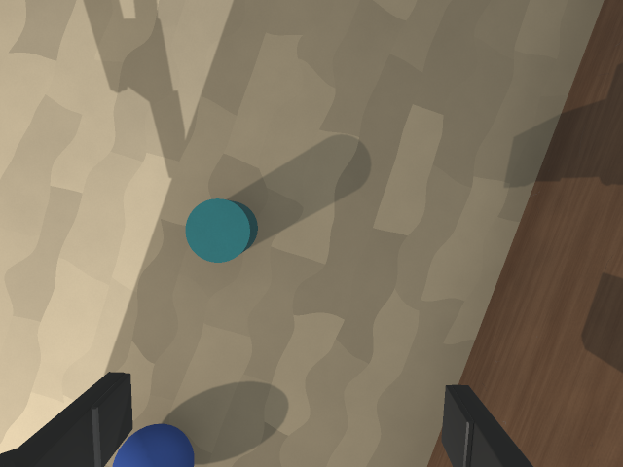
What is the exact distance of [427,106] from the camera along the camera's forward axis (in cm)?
23.7

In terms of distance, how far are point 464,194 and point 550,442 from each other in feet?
0.442

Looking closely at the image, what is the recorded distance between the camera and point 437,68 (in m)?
0.236

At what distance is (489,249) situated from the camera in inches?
9.57

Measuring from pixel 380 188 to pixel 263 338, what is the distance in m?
0.115

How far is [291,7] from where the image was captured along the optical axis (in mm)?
231

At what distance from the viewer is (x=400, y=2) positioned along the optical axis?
0.767 feet

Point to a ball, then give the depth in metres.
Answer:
[156, 449], 0.208 metres

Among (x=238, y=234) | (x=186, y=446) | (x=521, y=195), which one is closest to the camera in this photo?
(x=238, y=234)

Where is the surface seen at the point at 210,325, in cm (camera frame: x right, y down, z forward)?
(-6.1, 5.6, 23.9)

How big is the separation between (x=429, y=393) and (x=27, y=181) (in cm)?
27.3

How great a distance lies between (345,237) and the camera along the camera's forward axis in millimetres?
239

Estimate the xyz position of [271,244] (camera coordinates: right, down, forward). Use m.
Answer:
(-0.024, 0.007, 0.238)

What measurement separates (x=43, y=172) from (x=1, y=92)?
0.166ft

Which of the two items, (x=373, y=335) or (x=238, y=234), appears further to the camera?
(x=373, y=335)

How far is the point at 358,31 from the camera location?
234 millimetres

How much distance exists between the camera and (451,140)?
0.784ft

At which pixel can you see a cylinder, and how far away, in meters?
(220, 230), 0.197 meters

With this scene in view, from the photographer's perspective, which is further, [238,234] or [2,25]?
[2,25]
